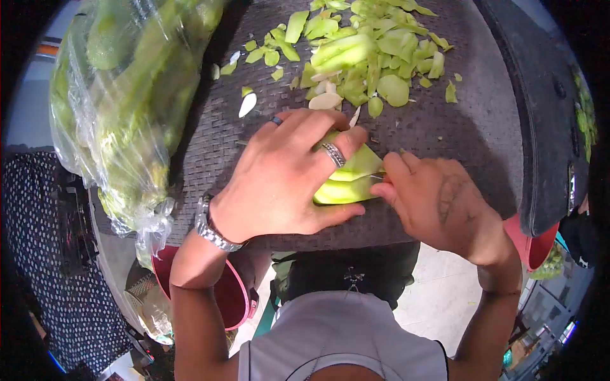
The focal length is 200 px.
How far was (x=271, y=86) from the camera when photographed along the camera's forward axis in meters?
0.260

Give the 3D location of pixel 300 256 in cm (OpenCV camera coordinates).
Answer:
(-0.8, 16.8, 47.0)

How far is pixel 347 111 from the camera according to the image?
25.1 cm

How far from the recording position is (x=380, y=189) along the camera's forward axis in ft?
0.656

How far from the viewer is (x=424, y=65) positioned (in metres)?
0.207

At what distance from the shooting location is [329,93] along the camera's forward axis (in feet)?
0.791

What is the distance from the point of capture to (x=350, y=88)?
0.228 meters

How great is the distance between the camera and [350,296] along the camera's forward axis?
0.356m

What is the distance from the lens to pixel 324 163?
149mm

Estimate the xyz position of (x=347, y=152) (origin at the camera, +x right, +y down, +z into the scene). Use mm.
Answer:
(34, -29, 148)

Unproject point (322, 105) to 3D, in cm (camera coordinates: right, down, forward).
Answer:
(2.5, -11.3, 24.8)

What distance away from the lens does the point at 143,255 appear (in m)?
0.905

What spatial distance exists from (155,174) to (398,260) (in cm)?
56.3

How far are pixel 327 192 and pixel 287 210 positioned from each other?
0.040 metres

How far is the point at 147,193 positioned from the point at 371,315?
426mm
